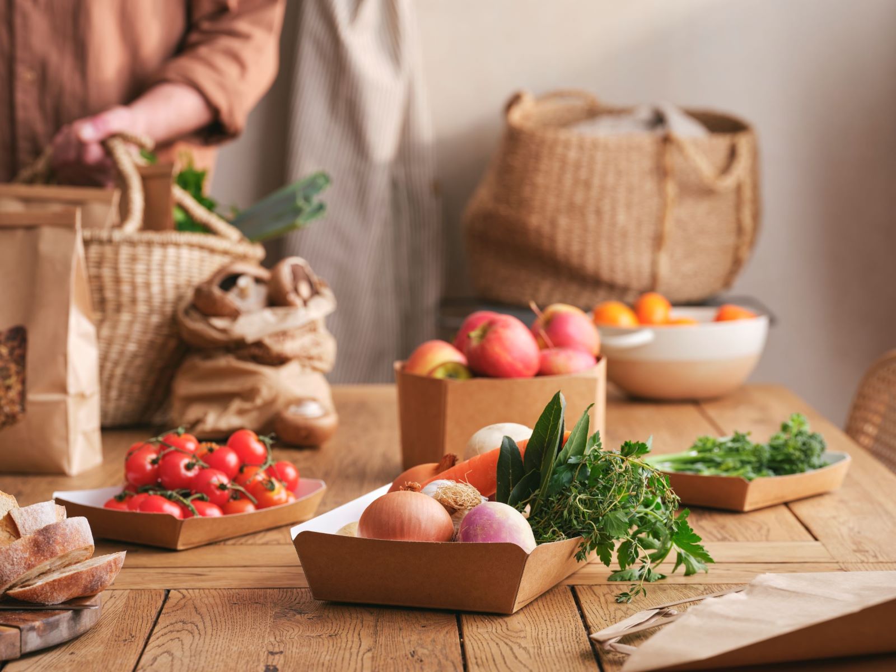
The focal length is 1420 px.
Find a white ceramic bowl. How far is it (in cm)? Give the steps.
Location: (685, 355)
Opposite edges: (607, 364), (764, 346)
Span in the image = sqrt((764 - 607)^2 + (364 - 346)^2) = 158 px
Physical span ≈ 20.0 cm
Depth = focal length * physical span / span in the image = 1420 * 20.0 / 158 = 179.7 cm
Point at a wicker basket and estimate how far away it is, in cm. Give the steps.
Location: (609, 207)
Opposite edges: (464, 215), (757, 201)
Span in the image = sqrt((757 - 464)^2 + (215 - 201)^2) = 293 px
Physical span ≈ 49.9 cm
Depth = focal length * physical span / span in the image = 1420 * 49.9 / 293 = 241.8 cm
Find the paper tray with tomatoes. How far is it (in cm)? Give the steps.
Location: (187, 527)
Opposite edges: (69, 513), (313, 513)
Span in the image = 313 - 69 = 244 px
Physical span ≈ 22.3 cm
Depth = focal length * physical span / span in the image = 1420 * 22.3 / 244 = 129.8 cm
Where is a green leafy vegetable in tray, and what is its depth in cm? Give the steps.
Location: (598, 500)
Opposite edges: (504, 437), (705, 570)
Span in the image = sqrt((705 - 504)^2 + (570 - 437)^2) = 241 px
Physical span ≈ 19.9 cm
Depth = focal length * physical span / span in the image = 1420 * 19.9 / 241 = 117.3 cm
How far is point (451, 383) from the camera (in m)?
1.45
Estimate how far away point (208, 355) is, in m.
1.70
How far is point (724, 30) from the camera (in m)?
2.71
